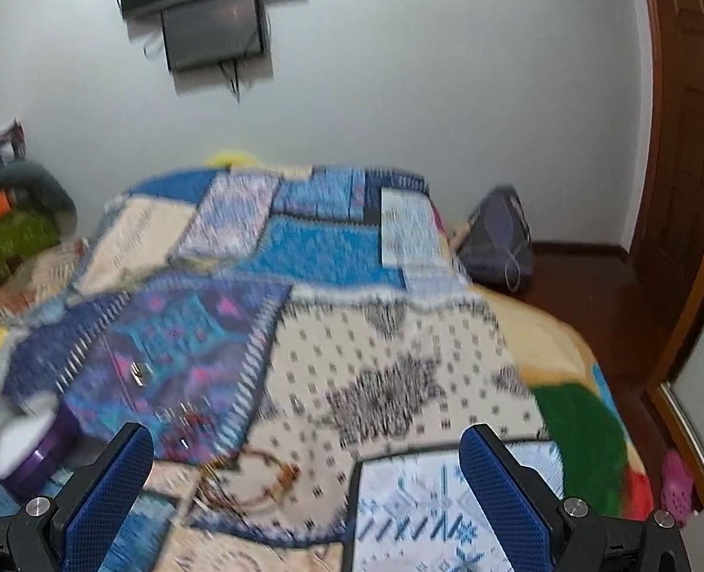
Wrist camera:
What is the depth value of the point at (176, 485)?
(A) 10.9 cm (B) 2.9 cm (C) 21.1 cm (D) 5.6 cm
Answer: C
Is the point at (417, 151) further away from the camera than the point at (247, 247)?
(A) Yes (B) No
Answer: A
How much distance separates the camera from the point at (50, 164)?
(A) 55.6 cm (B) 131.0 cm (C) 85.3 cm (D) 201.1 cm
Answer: B
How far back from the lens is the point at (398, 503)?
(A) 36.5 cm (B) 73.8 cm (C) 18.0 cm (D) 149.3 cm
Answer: C
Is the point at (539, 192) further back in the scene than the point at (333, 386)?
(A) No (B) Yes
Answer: B
